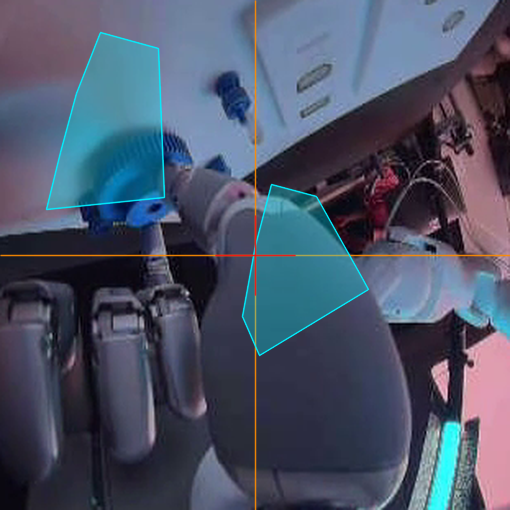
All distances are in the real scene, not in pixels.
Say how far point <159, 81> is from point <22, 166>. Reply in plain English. 71 mm
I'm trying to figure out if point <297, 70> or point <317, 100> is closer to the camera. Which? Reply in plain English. Point <297, 70> is closest.
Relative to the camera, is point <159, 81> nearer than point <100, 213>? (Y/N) Y.
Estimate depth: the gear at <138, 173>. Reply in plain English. Looks like 117 mm.
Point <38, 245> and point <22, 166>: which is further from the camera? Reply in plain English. That's point <38, 245>.
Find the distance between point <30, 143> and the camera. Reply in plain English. The depth is 55 mm.
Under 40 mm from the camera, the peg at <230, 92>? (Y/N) N.
